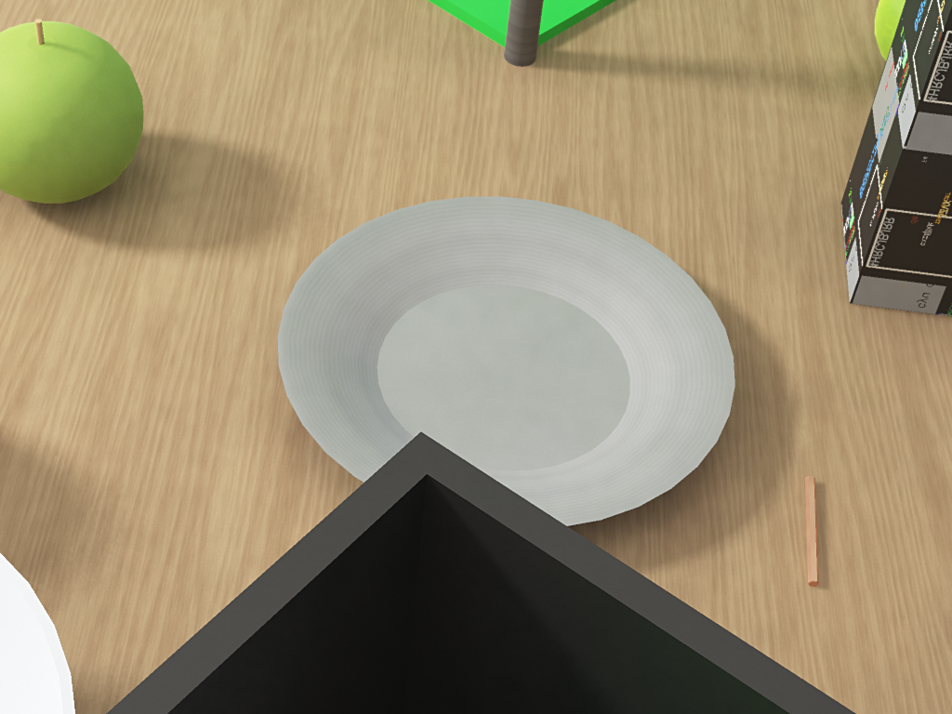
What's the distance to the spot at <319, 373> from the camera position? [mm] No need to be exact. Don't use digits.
Five hundred ninety-five millimetres.
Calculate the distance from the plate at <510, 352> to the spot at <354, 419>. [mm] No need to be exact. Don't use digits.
Seventy-three millimetres.
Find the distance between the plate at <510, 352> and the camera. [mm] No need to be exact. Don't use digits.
Six hundred twenty-three millimetres.
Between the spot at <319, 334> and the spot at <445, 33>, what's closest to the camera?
The spot at <319, 334>.
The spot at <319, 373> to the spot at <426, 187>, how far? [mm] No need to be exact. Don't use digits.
One hundred twenty-eight millimetres.
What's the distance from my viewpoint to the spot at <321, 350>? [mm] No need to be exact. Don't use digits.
Six hundred three millimetres.
